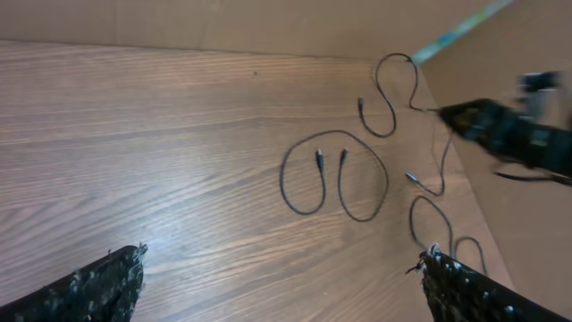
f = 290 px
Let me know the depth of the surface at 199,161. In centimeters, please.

50.8 centimeters.

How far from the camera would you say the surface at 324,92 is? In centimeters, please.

71.3 centimeters.

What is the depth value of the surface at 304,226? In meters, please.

0.566 meters.

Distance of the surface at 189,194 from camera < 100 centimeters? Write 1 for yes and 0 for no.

1

